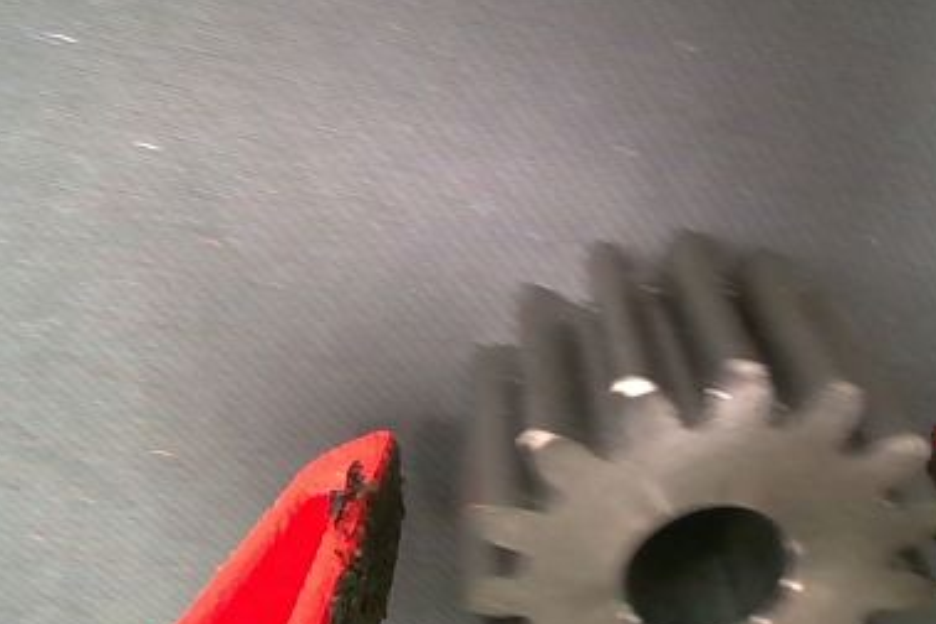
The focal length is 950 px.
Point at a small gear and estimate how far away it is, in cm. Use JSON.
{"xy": [610, 593], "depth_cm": 8.2}
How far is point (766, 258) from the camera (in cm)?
9.9
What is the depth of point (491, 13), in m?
0.087
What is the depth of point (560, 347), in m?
0.091
